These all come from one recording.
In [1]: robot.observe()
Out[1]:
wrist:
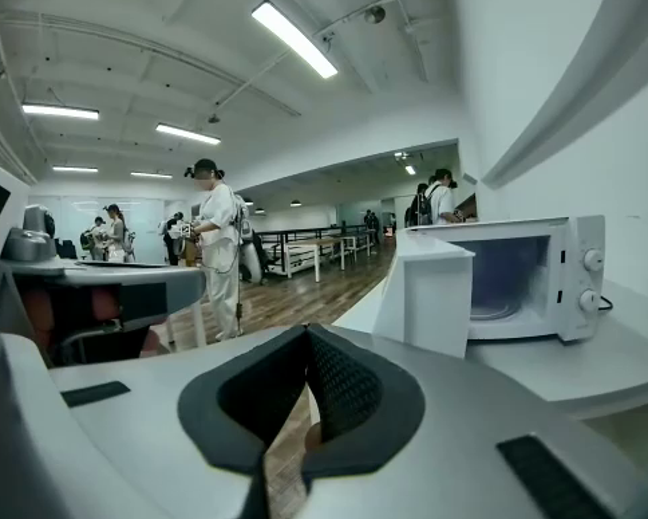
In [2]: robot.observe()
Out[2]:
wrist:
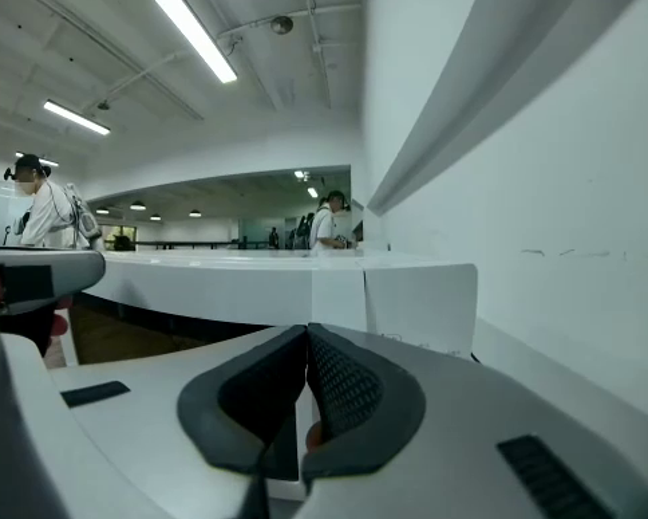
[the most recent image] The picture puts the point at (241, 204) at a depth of 4.31 metres.
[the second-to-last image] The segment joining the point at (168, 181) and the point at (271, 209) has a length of 3.35 metres.
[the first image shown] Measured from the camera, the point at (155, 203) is 4.61 metres away.
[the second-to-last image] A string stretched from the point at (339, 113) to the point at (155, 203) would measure 5.54 metres.
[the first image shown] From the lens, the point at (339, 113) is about 2.89 metres away.
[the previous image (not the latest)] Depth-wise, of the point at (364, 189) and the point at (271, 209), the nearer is the point at (364, 189).
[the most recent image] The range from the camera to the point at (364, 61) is 1.33 metres.
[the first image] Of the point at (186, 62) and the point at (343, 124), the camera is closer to the point at (186, 62).
